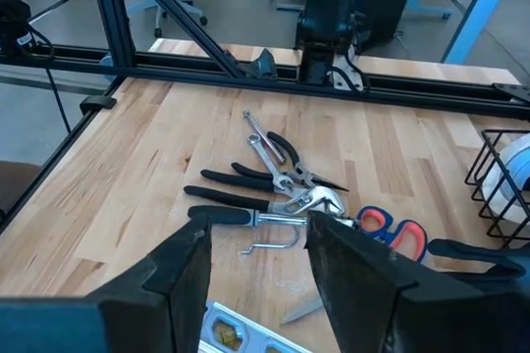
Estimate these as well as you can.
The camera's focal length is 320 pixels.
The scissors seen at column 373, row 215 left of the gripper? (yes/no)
No
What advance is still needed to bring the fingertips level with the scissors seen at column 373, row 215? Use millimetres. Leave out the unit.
250
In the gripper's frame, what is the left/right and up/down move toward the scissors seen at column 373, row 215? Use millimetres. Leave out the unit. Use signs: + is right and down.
168, 128
